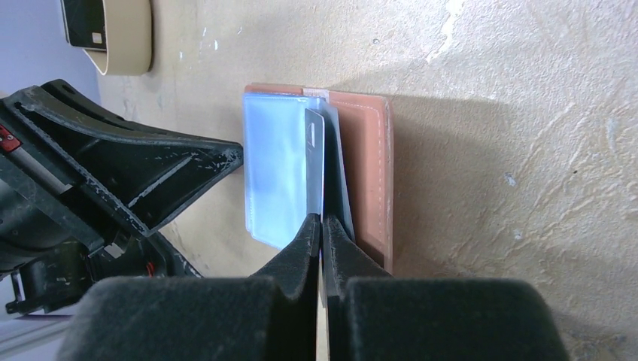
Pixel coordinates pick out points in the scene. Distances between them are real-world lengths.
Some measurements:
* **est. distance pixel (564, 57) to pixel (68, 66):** 75.8 centimetres
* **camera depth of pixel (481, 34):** 11.0 centimetres
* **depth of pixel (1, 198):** 17.3 centimetres
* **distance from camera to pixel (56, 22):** 56.6 centimetres
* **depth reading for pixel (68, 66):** 59.3 centimetres
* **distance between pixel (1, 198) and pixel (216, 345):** 21.6 centimetres
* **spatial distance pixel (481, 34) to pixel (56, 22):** 73.4 centimetres
